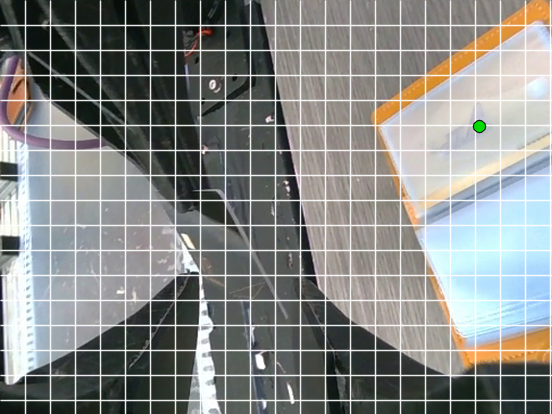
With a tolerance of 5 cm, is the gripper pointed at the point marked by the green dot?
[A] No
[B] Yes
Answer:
A
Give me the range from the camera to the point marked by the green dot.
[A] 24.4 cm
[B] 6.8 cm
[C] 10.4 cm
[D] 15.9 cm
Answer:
A
